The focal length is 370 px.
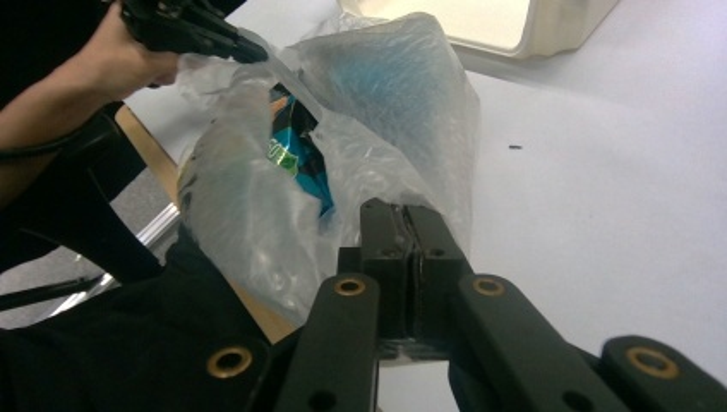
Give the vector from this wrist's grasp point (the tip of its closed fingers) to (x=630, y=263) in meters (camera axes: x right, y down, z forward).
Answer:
(0.149, 0.028, 0.107)

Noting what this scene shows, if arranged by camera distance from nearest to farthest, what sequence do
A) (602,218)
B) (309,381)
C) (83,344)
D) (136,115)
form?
(309,381), (602,218), (83,344), (136,115)

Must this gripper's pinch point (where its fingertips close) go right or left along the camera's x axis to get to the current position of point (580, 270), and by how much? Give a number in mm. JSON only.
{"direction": "right", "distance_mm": 124}

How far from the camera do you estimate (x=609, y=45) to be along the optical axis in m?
0.308

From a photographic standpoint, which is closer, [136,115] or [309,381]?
[309,381]

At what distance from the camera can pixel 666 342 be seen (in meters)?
0.194

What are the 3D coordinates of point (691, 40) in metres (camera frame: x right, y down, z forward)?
(0.253, -0.127, 0.285)

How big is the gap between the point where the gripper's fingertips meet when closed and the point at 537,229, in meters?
0.174

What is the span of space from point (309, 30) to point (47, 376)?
0.463m

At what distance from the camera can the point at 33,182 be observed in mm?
449

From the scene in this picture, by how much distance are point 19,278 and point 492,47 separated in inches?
74.05

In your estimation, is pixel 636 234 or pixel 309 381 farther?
pixel 636 234

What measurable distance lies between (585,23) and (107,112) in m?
0.577

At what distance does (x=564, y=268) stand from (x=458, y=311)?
0.642 ft

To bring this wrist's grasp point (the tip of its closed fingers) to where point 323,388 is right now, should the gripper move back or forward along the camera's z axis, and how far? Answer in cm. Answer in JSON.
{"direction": "back", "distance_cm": 6.4}

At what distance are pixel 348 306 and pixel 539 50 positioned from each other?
329 mm

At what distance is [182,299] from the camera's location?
41.8 centimetres

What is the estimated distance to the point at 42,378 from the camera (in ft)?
1.082

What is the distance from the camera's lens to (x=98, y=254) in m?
0.562

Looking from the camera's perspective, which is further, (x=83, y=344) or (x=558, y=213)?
(x=83, y=344)

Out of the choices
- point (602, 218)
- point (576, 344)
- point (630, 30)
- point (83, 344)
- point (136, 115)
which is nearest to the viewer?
point (576, 344)

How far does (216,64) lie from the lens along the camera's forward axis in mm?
364

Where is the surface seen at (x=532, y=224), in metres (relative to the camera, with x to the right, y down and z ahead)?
(0.115, 0.013, 0.252)

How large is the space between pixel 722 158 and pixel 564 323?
0.483 feet

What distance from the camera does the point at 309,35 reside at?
1.561 ft

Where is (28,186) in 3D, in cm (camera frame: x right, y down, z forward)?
(-40.4, -2.3, 44.7)

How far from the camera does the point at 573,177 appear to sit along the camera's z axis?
0.259m
